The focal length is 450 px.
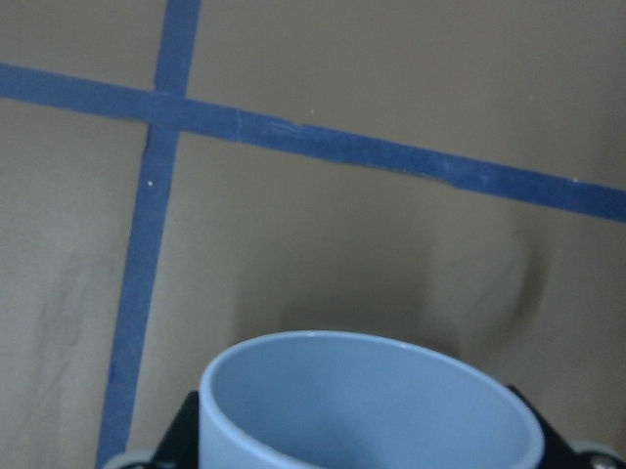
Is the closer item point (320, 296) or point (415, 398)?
point (415, 398)

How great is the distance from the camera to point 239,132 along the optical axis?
149 mm

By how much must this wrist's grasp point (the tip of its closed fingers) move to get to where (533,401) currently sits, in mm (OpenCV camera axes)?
(67, 1, 3)

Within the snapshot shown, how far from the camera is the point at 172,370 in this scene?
0.159 metres

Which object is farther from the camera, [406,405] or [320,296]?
[320,296]

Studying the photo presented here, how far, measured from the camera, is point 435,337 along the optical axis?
0.523ft

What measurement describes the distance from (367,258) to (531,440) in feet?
0.236

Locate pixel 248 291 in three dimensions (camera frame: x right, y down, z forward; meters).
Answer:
(-0.024, 0.021, 0.156)

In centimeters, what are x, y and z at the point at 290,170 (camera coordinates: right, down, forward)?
(-0.9, -2.0, 15.1)

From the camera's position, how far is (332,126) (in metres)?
0.149

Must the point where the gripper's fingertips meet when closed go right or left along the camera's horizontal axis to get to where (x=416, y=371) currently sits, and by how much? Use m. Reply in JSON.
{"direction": "right", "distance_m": 0.019}

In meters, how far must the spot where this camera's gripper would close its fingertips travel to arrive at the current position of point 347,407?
0.020

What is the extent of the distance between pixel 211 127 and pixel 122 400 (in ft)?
0.329

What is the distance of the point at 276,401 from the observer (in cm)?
13.6

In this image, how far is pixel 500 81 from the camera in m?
0.148

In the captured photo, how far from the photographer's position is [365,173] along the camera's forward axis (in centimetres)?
15.1

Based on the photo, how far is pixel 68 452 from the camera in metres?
0.160

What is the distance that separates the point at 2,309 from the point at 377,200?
132 mm

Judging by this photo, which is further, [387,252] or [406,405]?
[387,252]

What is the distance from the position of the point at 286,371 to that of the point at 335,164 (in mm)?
68

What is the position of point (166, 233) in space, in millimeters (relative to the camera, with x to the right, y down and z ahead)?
(-51, 1, 152)

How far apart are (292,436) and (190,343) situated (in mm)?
61

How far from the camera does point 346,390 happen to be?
141 millimetres
